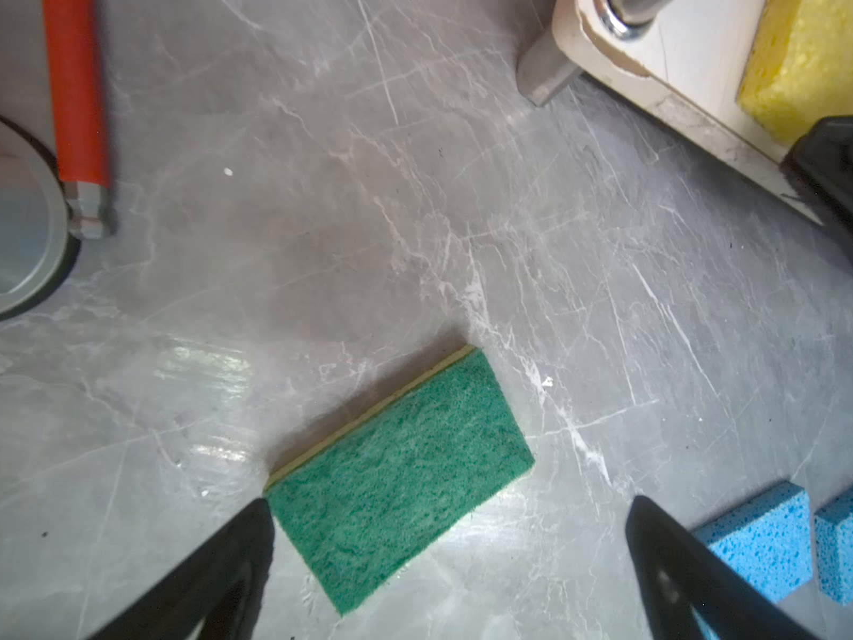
What is the forward (approach-axis) distance from the jaw tips to the green sponge? Use a full sentence.
Answer: Along where the gripper points, the separation between its tips and the green sponge is 2.2 inches.
To center the gripper on the green sponge, go left or right? Use a full sentence.
Answer: With the gripper as reference, the green sponge sits to the left.
